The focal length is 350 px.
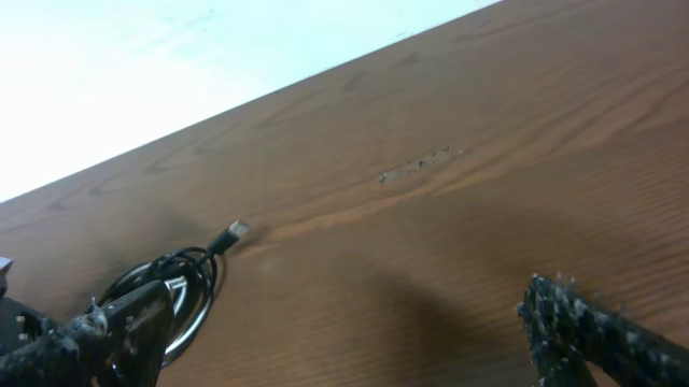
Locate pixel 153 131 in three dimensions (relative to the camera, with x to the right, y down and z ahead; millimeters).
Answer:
(-329, -106, 609)

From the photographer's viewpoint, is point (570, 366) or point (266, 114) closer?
point (570, 366)

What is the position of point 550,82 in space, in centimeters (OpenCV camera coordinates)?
(20.2, -10.6, 33.4)

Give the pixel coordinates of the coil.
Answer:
(172, 290)

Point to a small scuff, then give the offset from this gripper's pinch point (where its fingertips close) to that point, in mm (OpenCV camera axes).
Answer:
(419,162), offset (72, -62, 227)

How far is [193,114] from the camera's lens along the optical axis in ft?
1.945

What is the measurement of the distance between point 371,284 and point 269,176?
201mm

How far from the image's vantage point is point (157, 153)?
574mm

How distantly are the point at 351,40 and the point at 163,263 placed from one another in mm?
407

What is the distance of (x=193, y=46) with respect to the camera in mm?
523

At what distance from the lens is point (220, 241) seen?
336 mm

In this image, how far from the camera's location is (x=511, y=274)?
0.217 m

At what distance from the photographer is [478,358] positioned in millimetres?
191

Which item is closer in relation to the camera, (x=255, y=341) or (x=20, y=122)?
(x=255, y=341)

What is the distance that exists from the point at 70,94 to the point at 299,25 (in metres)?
0.388

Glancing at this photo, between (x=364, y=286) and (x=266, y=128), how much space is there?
310mm

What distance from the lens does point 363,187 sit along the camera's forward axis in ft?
1.070

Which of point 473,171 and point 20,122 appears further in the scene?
point 20,122

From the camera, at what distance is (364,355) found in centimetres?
21.6
